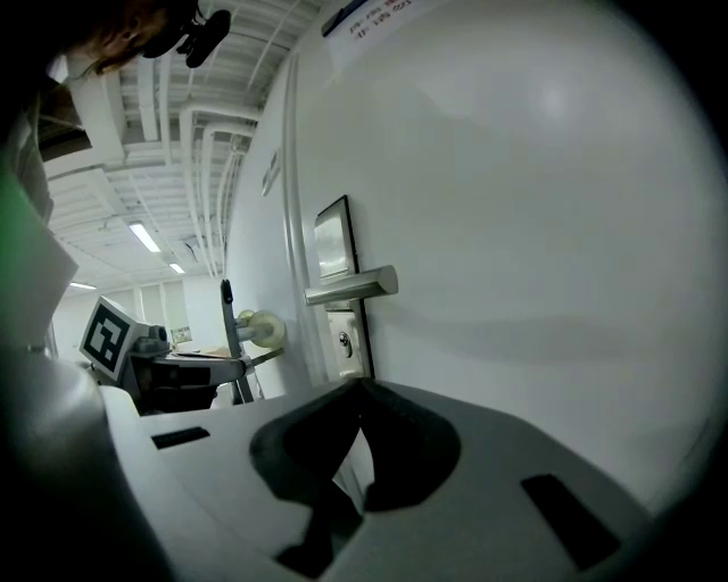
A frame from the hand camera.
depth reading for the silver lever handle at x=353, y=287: 13 centimeters
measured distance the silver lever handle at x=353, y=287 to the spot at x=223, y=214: 243 centimeters
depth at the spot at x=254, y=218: 70 centimeters
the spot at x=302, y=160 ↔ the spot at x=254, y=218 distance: 59 centimeters
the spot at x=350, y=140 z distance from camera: 19 centimeters
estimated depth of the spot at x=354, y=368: 24 centimeters
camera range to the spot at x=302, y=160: 28 centimeters
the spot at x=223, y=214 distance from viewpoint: 161 centimeters
